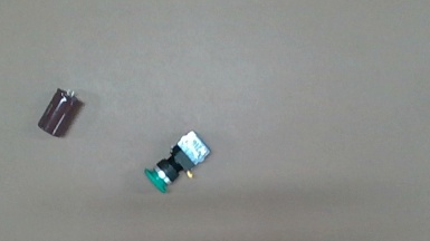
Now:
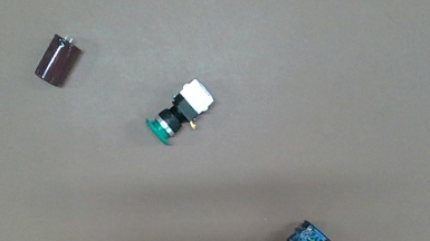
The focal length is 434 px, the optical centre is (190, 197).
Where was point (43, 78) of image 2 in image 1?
[45, 129]
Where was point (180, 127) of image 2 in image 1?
[177, 176]
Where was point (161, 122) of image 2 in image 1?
[159, 171]
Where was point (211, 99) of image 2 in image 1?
[207, 150]
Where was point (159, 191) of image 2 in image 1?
[157, 236]
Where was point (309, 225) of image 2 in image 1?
out of view
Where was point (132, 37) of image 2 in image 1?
[131, 90]
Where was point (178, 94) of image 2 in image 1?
[175, 145]
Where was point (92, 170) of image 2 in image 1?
[92, 216]
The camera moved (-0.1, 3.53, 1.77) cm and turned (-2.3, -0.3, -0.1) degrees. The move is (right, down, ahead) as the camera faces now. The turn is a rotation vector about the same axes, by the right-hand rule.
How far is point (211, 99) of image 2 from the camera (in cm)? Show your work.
In image 1: (207, 150)
Lens distortion: small
Corrected for the turn = (207, 150) rotated by (2.3, 0.3, 0.1) degrees = (209, 132)
Disparity in y = 132 − 99 = 33 px
Pixels from centre = 132 − 197 = -65 px
Depth = (focal length × move down − pixels from centre × move ahead) / disparity = (434 × 3.53 − (-65) × 1.77) / 33 = (1532.02 − (-115.05)) / 33 = 1647.07 / 33 = 49.9 cm
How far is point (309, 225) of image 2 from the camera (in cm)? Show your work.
In image 1: out of view, so can't triangulate
Depth ≈ 51.8 cm
